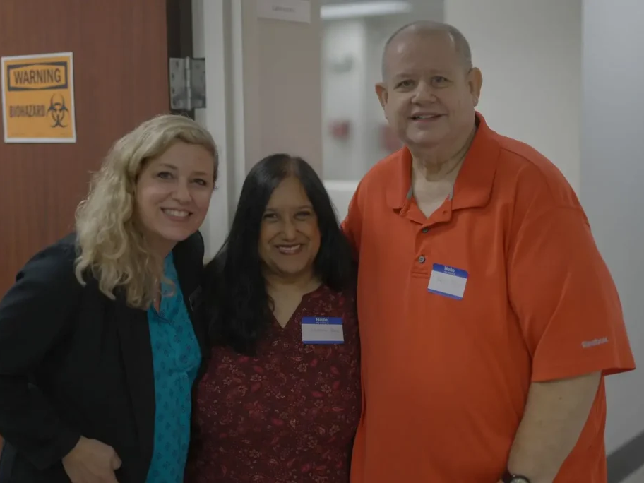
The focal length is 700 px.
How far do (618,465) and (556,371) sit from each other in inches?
88.3

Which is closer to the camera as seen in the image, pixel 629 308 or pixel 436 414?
pixel 436 414

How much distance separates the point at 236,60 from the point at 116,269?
2.31 ft

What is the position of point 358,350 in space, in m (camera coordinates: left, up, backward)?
(-0.09, -0.27, -1.73)

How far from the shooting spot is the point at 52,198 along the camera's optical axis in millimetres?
2042

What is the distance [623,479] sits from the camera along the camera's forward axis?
3.31 meters

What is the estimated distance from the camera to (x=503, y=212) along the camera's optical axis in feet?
4.77

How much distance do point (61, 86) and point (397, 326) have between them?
1.15 meters

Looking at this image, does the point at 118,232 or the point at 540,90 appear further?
the point at 540,90

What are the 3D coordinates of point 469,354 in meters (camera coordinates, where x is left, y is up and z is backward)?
(-0.31, -0.24, -1.48)

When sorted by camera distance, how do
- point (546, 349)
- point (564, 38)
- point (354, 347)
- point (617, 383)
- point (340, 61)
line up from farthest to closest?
point (340, 61) > point (617, 383) > point (564, 38) > point (354, 347) > point (546, 349)

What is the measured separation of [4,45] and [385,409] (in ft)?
4.90

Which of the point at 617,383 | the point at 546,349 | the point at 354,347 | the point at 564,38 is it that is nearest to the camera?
the point at 546,349

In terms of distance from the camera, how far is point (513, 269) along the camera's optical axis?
1432 mm

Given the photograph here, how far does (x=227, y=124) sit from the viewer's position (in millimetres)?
1878

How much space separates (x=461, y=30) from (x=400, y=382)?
6.30 feet

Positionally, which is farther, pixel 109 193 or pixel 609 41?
pixel 609 41

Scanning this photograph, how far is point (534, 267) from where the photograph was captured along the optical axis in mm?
1402

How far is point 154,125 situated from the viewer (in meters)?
1.53

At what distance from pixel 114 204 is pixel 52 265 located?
178 millimetres

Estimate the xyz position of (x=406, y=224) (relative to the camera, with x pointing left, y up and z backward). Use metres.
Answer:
(-0.20, 0.04, -1.62)

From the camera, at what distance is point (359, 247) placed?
1.86 metres

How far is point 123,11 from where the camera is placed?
1844 mm
